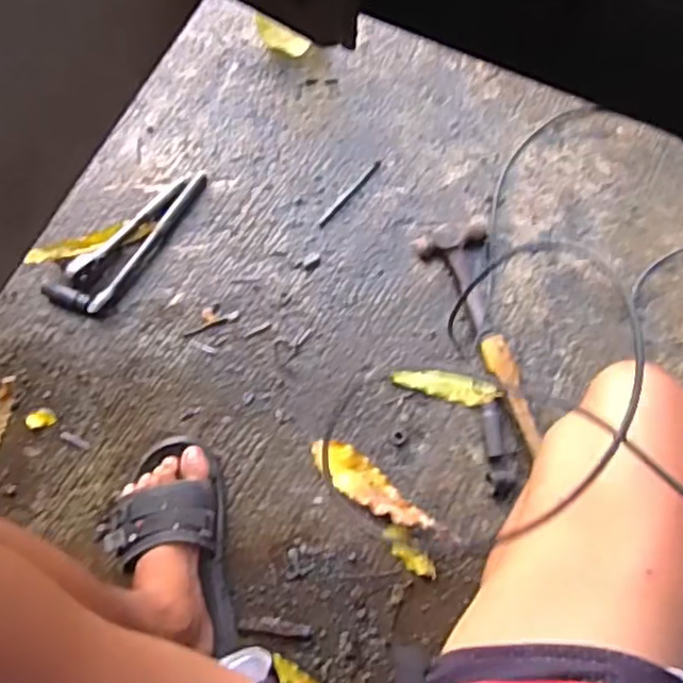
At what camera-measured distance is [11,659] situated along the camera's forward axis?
37.1 centimetres

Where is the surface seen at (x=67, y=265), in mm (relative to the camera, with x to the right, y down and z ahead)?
(-340, -94, 854)

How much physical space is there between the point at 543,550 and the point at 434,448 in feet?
1.016

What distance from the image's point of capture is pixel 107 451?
32.71 inches

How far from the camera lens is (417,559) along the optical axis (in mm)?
793

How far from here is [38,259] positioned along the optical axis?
84.6 centimetres

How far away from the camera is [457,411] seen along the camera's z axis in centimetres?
84.0

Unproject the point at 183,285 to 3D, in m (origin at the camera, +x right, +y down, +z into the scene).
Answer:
(-0.201, -0.071, 0.877)

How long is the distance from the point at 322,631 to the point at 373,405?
265 millimetres

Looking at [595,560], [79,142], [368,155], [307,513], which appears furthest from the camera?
[368,155]

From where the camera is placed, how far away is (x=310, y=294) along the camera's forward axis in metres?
0.875

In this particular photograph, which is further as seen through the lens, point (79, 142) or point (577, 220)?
point (577, 220)

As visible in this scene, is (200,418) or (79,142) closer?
(79,142)

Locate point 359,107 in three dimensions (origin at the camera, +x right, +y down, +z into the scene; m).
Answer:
(0.024, -0.314, 0.928)

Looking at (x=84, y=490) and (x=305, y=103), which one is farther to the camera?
(x=305, y=103)

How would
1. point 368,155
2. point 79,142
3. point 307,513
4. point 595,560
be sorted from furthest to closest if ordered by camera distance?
1. point 368,155
2. point 307,513
3. point 595,560
4. point 79,142

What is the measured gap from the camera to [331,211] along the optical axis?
893mm

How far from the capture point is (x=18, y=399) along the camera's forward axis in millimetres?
840

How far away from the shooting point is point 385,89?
938mm

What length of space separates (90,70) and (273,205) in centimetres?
68.1

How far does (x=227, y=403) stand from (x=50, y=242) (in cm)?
30.3

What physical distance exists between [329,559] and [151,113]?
0.618 metres

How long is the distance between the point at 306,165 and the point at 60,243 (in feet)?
1.080
